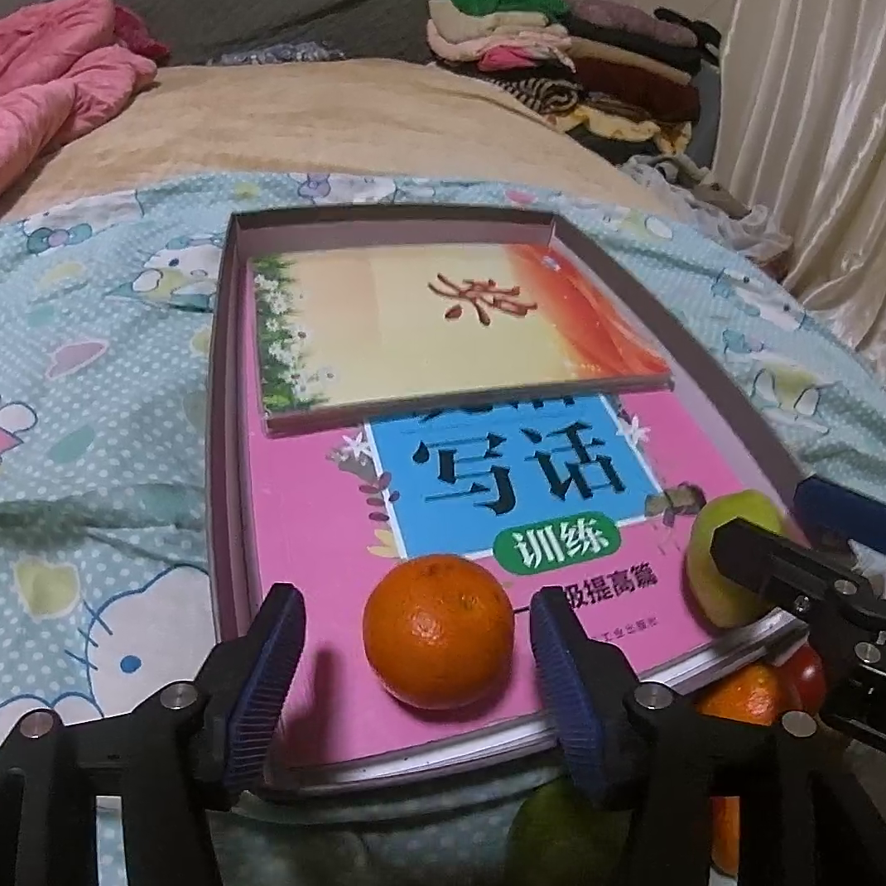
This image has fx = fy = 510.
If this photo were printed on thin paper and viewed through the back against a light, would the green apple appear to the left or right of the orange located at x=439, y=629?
left
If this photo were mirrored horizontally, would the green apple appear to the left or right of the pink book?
left
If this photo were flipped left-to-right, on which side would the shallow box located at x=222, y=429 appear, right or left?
right
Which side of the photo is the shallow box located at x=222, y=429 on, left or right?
left
